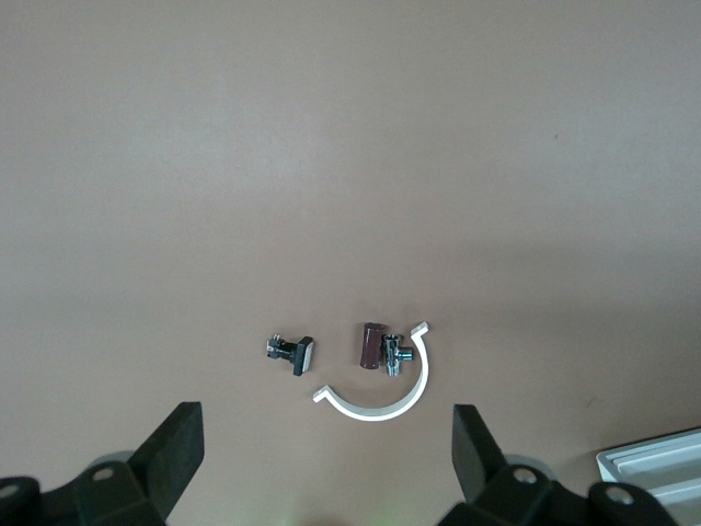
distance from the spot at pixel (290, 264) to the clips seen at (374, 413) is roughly 25.2 centimeters
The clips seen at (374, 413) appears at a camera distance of 62.8 centimeters.
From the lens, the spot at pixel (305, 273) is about 61.1 centimeters away.
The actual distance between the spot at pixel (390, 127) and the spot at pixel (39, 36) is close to 49.6 centimeters.
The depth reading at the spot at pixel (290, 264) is 61.1 centimeters.
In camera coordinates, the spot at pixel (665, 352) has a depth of 59.5 centimeters.
